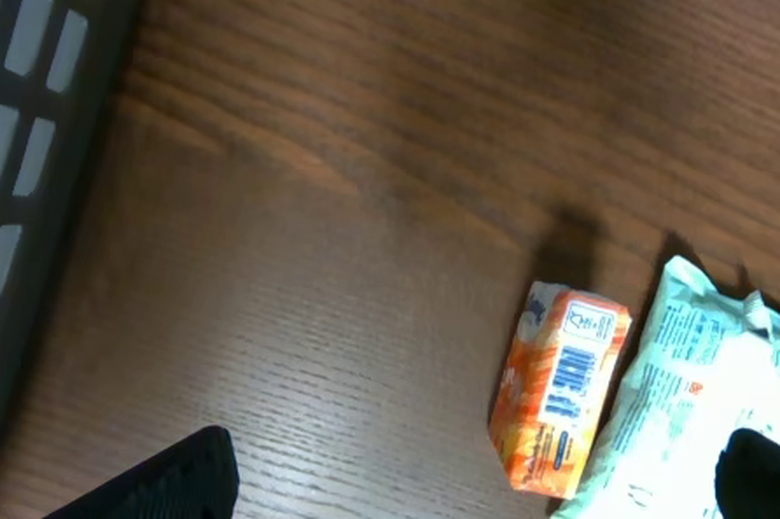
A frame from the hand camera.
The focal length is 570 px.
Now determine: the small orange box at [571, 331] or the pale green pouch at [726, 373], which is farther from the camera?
That's the pale green pouch.
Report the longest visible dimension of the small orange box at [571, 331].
It measures roughly 2.9 inches.
